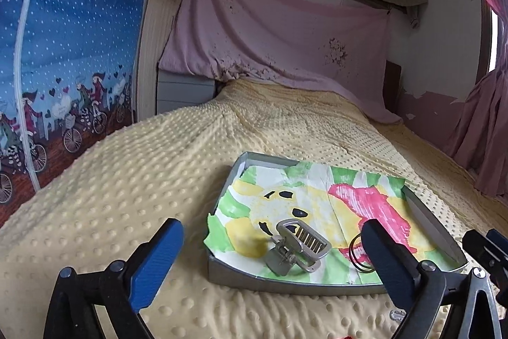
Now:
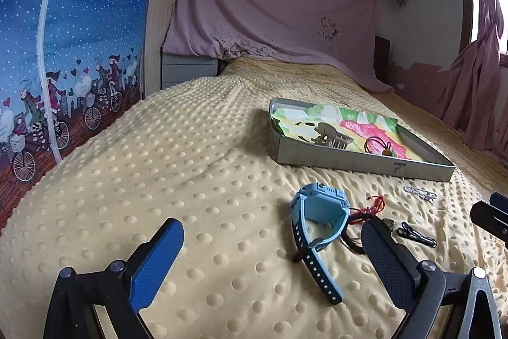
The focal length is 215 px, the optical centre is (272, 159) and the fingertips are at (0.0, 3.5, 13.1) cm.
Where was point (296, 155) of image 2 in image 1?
[234, 280]
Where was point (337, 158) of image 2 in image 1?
[295, 288]
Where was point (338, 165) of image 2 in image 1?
[298, 292]
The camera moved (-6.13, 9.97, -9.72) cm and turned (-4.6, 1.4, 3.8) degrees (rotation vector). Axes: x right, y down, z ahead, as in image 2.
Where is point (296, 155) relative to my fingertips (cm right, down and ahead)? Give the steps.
Match in image 1: (234, 280)
Lens distortion: too large to triangulate
Depth by eye: about 26.8 cm
Right of the camera = (x - centre x) * depth / focal length = (296 - 272) * 26.8 / 215 = 3.0 cm
Down from the camera = (y - centre y) * depth / focal length = (155 - 159) * 26.8 / 215 = -0.5 cm
From the fingertips = (right, down, depth) - fingertips = (3.0, -0.5, 26.8) - (0.0, 3.5, 13.1) = (3.0, -4.0, 13.7) cm
Between the fingers? no
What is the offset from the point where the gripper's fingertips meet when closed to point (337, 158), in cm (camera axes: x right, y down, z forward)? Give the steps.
Match in image 1: (295, 288)
Lens distortion: too large to triangulate
Depth by eye: about 27.0 cm
Right of the camera: about 8.4 cm
Down from the camera: about -0.1 cm
From the fingertips = (right, down, depth) - fingertips = (8.4, -0.1, 27.0) - (0.0, 3.5, 13.1) = (8.4, -3.6, 13.9) cm
Between the fingers? no
